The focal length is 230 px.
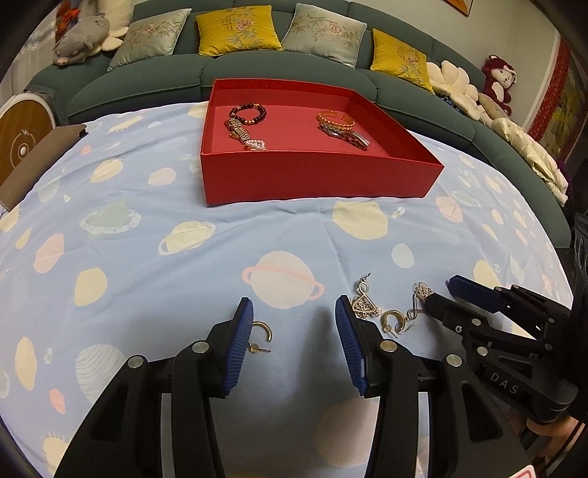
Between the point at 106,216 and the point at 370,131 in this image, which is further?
the point at 370,131

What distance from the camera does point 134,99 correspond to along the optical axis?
571mm

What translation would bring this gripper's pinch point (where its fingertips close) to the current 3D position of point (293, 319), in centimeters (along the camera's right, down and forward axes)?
(-0.1, 0.9, 0.3)

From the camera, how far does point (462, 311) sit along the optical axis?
11.9 centimetres

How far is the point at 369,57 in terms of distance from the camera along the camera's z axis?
3.060 ft

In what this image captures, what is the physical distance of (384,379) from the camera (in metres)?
0.07

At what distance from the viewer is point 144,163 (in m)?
0.20

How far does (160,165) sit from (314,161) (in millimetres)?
159

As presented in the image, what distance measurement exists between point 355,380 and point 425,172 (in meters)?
0.21

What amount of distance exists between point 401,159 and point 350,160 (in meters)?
0.05

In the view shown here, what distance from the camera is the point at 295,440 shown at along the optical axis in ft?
0.29

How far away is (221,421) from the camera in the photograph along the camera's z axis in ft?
0.29

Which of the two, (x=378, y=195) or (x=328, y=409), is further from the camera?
(x=378, y=195)

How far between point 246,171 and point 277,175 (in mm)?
25

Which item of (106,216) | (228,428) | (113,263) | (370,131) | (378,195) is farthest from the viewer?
(370,131)

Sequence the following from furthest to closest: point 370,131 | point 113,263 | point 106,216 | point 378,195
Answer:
point 370,131
point 378,195
point 106,216
point 113,263

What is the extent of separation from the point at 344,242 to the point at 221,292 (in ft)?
0.32

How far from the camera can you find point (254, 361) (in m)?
0.11

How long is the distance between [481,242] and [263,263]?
10.47 inches

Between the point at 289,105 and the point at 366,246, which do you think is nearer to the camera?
the point at 366,246

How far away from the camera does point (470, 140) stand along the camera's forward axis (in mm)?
873

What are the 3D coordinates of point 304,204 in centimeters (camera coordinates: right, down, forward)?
(0.7, -3.5, 18.8)

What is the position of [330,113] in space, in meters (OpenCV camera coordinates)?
(0.057, -0.220, 0.325)

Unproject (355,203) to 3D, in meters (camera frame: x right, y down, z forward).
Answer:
(0.055, -0.039, 0.201)

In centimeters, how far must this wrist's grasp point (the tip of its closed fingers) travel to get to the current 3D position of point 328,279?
3.4

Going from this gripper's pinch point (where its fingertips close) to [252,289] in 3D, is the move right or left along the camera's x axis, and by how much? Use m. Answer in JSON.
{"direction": "left", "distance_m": 0.027}

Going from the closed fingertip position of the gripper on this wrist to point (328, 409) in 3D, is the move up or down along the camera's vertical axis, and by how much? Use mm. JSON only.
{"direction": "down", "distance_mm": 56}
